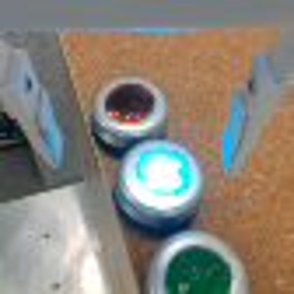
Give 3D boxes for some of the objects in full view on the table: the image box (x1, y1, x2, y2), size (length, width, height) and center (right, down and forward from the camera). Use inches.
- silver button with blue light: [116, 140, 203, 228]; [2.5, 2.5, 1.8]; [0.4, 1.3, 11.3] in
- silver button with red top: [91, 77, 168, 147]; [2.5, 2.4, 1.6]; [-0.6, -1.0, 13.0] in

